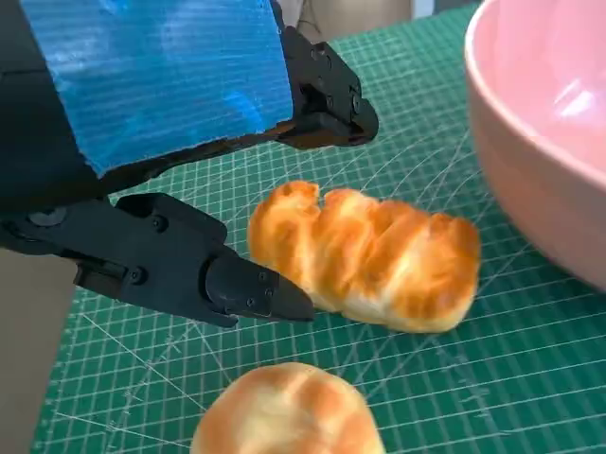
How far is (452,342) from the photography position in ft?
0.563

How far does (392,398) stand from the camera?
0.162m

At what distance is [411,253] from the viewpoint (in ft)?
0.520

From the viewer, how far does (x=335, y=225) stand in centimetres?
16.9

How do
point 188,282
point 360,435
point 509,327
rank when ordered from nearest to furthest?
1. point 188,282
2. point 360,435
3. point 509,327

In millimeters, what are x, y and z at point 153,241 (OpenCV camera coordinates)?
(-33, 3, 83)

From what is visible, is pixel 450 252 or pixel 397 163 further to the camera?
pixel 397 163

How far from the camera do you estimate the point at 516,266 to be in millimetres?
189

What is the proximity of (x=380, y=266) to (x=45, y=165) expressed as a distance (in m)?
0.129

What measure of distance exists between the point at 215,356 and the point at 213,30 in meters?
0.163

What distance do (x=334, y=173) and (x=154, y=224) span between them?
0.593 feet

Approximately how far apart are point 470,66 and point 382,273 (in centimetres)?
8.5

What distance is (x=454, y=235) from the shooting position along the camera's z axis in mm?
165

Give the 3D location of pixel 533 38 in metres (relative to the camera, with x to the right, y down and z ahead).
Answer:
(0.120, -0.099, 0.190)

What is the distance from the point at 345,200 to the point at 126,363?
143mm

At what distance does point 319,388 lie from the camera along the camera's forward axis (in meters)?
0.130

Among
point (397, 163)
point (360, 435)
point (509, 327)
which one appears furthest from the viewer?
point (397, 163)

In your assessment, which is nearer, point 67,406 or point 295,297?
point 295,297

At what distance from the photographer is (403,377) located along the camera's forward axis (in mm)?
167

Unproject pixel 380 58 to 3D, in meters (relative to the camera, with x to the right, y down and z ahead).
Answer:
(0.070, -0.153, 0.329)

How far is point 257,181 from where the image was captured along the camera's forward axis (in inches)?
10.31

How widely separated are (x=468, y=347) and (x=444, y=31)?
29.4 cm

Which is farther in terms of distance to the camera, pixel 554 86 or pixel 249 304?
pixel 554 86
